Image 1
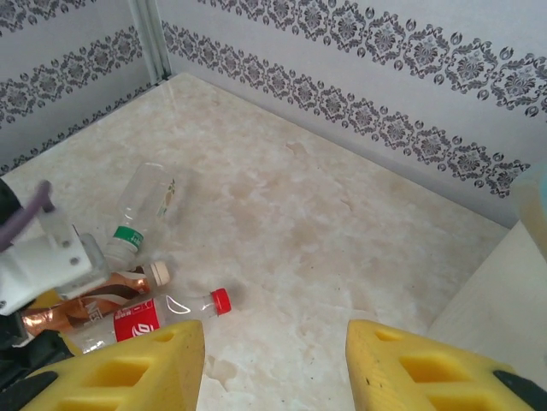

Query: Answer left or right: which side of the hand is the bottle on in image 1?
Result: left
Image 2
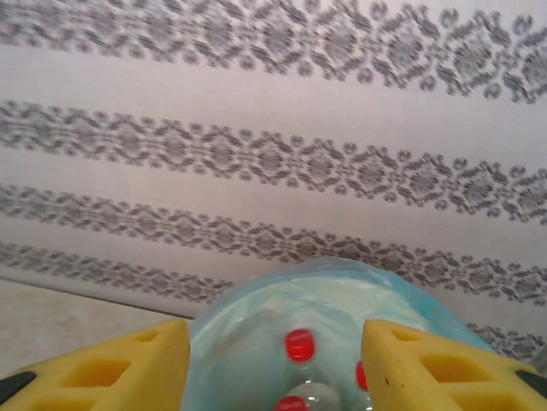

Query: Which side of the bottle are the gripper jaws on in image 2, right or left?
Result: left
